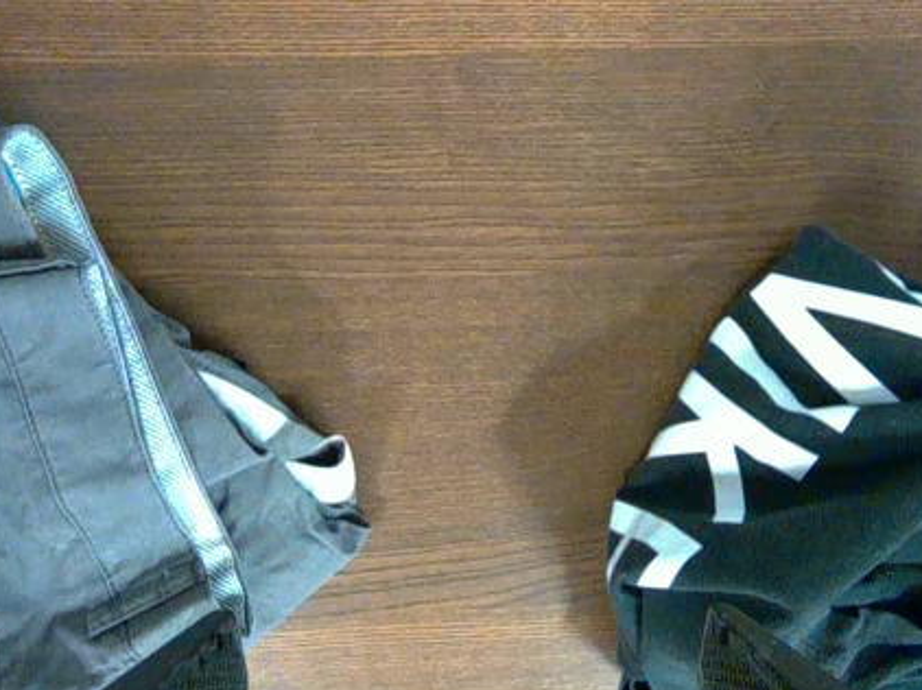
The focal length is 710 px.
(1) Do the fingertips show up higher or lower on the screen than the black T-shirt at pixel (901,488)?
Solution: Lower.
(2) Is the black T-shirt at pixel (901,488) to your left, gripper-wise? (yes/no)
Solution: No.
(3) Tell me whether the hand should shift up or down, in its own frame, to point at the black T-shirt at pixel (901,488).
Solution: Down.
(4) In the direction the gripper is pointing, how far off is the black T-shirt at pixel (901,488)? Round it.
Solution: Roughly 18 centimetres.
